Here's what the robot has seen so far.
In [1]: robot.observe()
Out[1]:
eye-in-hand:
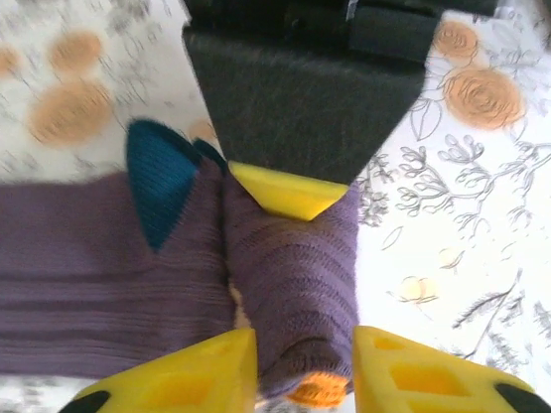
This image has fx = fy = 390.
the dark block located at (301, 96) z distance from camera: 9.2 cm.
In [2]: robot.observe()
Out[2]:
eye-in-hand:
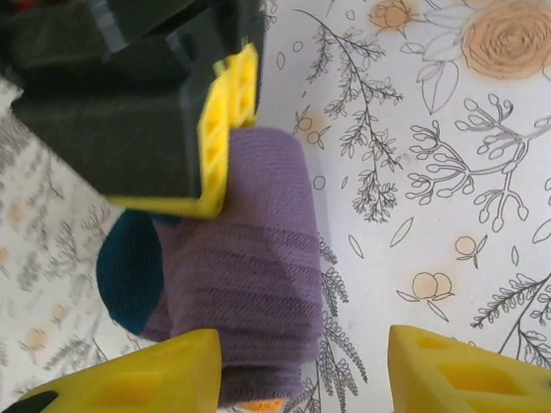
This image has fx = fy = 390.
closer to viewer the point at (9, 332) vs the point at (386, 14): The point at (386, 14).
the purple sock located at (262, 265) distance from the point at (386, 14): 14.0 cm.
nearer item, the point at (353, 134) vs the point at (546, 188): The point at (546, 188).
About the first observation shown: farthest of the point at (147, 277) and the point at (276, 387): The point at (147, 277).
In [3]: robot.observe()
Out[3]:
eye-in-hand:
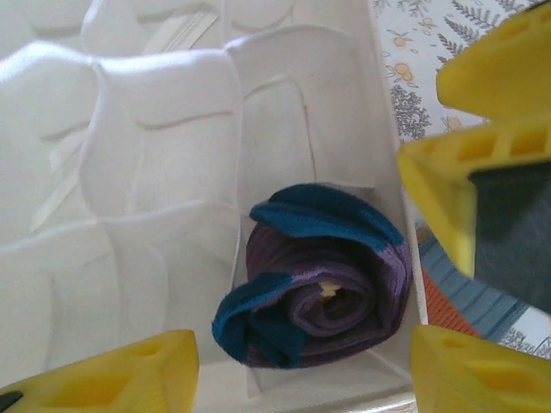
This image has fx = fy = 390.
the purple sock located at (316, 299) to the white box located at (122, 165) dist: 16.2 cm.
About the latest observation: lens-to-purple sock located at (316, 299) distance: 17.3 cm.
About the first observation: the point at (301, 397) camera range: 11.7 cm.
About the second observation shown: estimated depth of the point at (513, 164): 13.8 cm.
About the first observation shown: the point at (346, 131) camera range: 9.5 cm.
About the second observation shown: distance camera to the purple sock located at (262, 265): 12.4 cm.
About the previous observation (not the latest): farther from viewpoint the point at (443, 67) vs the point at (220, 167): The point at (443, 67).
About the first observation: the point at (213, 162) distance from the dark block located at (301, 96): 7.0 cm.
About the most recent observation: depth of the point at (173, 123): 26.8 cm.
